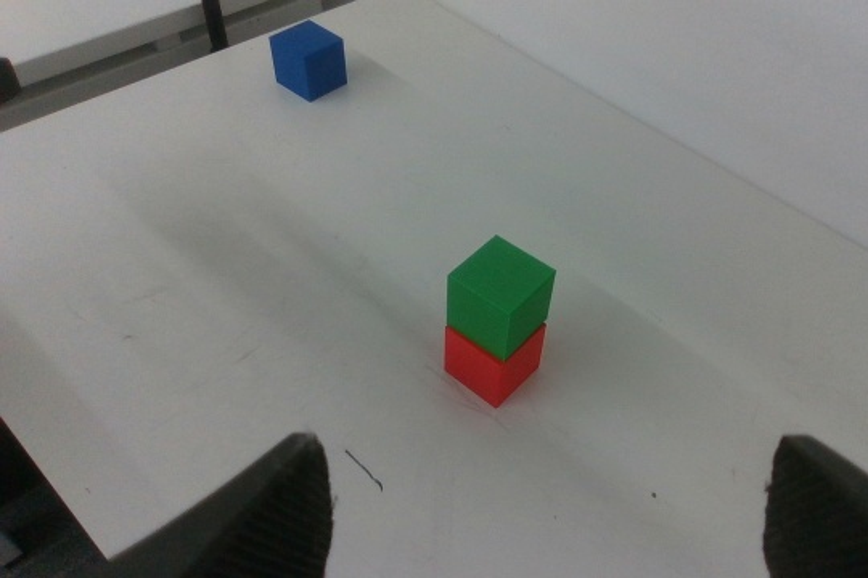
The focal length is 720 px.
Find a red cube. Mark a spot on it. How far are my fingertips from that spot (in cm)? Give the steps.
Where the fingertips would meet: pixel (548, 488), depth ≈ 11.9 cm
Red cube: pixel (491, 376), depth ≈ 48.8 cm
Forward = object depth - fingertip depth = 48.8 - 11.9 = 36.9 cm
Right of the fingertips ≈ -1.6 cm
Down from the fingertips ≈ 2.4 cm
Straight-line distance = √(forward² + right² + down²) = √(36.9² + (-1.6)² + 2.4²) = 37.0 cm
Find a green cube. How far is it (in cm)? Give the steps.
Position in the image: (502, 281)
Opposite edges: (456, 266), (540, 324)
Size in the image = √((540 - 456)² + (324 - 266)²) = 102 px
Real size ≈ 6.8 cm
Distance = focal length · real size / size in the image = 720 · 6.8 / 102 = 48.0 cm
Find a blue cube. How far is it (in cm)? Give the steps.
Position in the image: (309, 61)
Opposite edges: (273, 66), (343, 55)
Size in the image = √((343 - 273)² + (66 - 55)²) = 71 px
Real size ≈ 7.0 cm
Distance = focal length · real size / size in the image = 720 · 7.0 / 71 = 71.0 cm
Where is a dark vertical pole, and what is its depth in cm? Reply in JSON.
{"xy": [216, 32], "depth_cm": 86.3}
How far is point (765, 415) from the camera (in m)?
0.53
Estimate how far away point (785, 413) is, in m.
0.53
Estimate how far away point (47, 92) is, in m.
0.79
